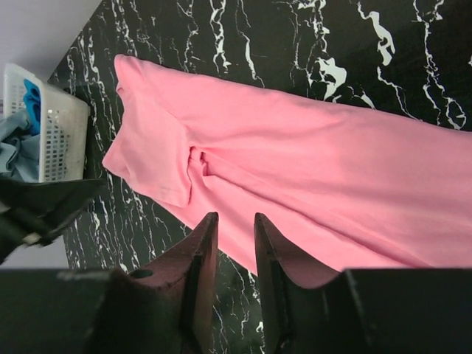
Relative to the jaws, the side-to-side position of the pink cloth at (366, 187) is 5 inches right.
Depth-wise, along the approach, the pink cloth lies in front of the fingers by 4 inches.
